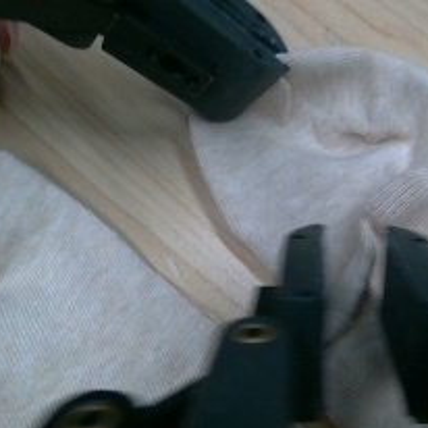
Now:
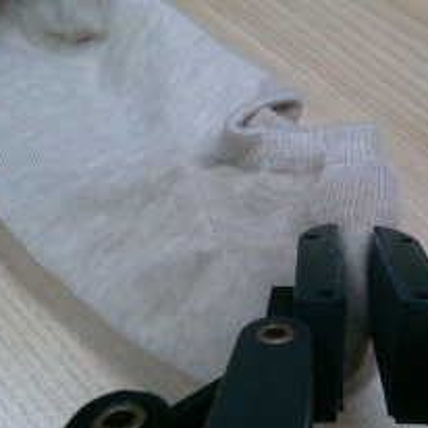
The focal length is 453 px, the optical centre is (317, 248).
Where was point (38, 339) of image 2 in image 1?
out of view
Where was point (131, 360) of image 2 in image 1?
out of view
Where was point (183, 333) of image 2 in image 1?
out of view
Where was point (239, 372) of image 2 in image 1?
on the gripper
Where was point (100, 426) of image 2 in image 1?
on the gripper
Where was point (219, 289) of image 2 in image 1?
out of view
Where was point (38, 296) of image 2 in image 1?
out of view
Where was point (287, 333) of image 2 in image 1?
on the gripper
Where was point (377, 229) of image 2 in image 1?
on the gripper
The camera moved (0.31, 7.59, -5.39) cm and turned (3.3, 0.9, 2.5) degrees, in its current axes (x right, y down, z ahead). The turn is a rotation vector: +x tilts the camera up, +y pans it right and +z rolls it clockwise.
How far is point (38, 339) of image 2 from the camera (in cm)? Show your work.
Match in image 1: out of view, so can't triangulate
Depth by eye ~ 11.2 cm
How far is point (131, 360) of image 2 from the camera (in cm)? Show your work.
Match in image 1: out of view, so can't triangulate
Depth by eye ~ 10.3 cm
